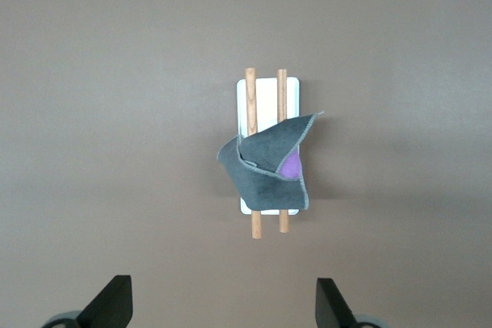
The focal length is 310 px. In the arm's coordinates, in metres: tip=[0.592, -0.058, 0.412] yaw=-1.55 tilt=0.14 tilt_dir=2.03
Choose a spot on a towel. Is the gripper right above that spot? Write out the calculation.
Towel: at (267, 170)
Going straight down, the gripper lands at: (263, 193)
Error right in the picture ≈ 0.005 m
Error up in the picture ≈ 0.031 m
Picture right, in the arm's axes = (cos(yaw), sin(yaw)) = (cos(-1.55), sin(-1.55)) = (0.021, -1.000)
Picture up, in the arm's axes = (-sin(yaw), cos(yaw)) = (1.000, 0.021)
Move = error right · picture right + error up · picture up = 0.005 · (0.021, -1.000) + 0.031 · (1.000, 0.021) = (0.031, -0.004) m
Goal = tip + move = (0.592, -0.058) + (0.031, -0.004) = (0.623, -0.062) m
Distance to move = √(0.031² + (-0.004)²) = 0.031 m
Lined up (within 0.02 m)? 0.031 ≥ 0.02, so no
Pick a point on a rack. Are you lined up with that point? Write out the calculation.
Rack: at (267, 89)
Going straight down, the gripper lands at: (263, 193)
Error right in the picture ≈ -0.002 m
Error up in the picture ≈ 0.156 m
Picture right, in the arm's axes = (cos(yaw), sin(yaw)) = (cos(-1.55), sin(-1.55)) = (0.021, -1.000)
Picture up, in the arm's axes = (-sin(yaw), cos(yaw)) = (1.000, 0.021)
Move = error right · picture right + error up · picture up = -0.002 · (0.021, -1.000) + 0.156 · (1.000, 0.021) = (0.156, 0.005) m
Goal = tip + move = (0.592, -0.058) + (0.156, 0.005) = (0.748, -0.053) m
Distance to move = √(0.156² + 0.005²) = 0.156 m
Lined up (within 0.02 m)? 0.156 ≥ 0.02, so no
